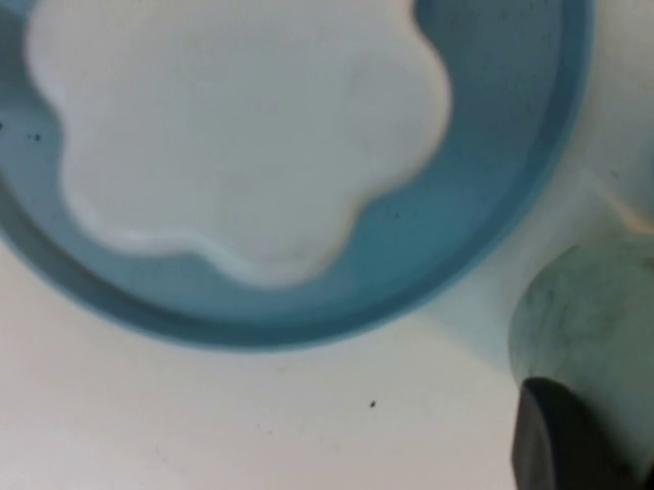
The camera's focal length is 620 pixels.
Input: distance from camera to the white flower cap at (240, 128) in mm? Leave out the unit.
Output: 188
Input: For this image, determine the depth of point (529, 21). [mm] Leave out the unit.
Output: 185
Input: Depth estimate for point (455, 380), please. [mm] Leave out the unit.
Output: 193
